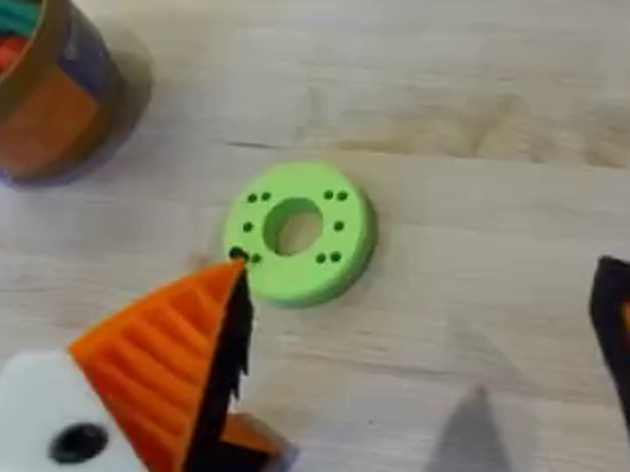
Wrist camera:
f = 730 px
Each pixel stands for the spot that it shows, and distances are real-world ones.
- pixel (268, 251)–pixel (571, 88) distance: 8.1 inches
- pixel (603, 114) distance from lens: 16.3 inches
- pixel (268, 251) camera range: 17.0 inches
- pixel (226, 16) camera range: 21.2 inches
